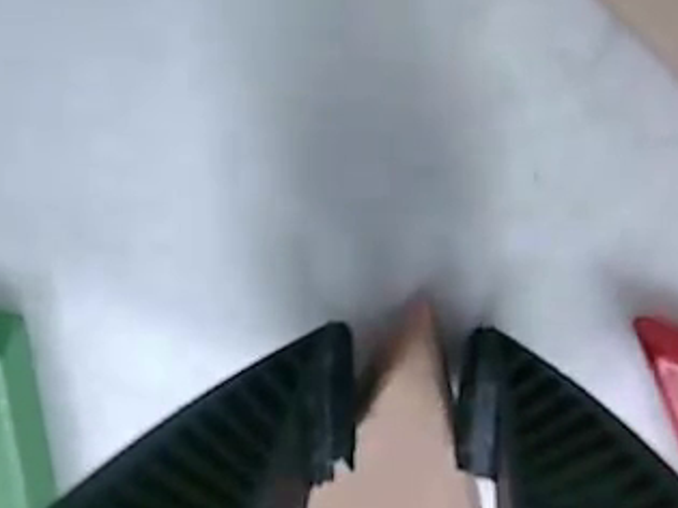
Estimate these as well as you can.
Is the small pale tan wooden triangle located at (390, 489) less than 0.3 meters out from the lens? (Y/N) Y
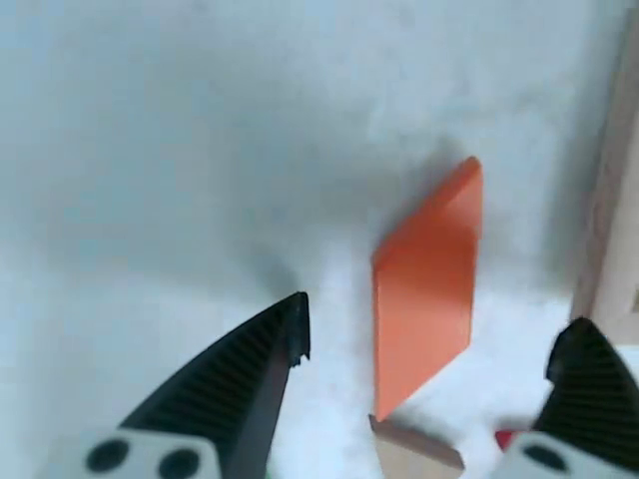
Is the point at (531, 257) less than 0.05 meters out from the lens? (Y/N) N
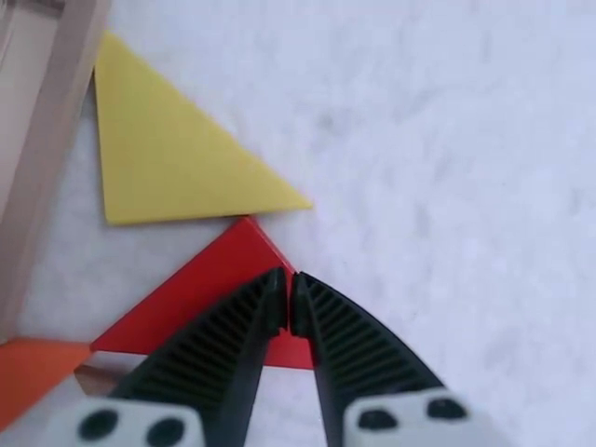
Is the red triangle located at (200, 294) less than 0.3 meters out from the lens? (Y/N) Y
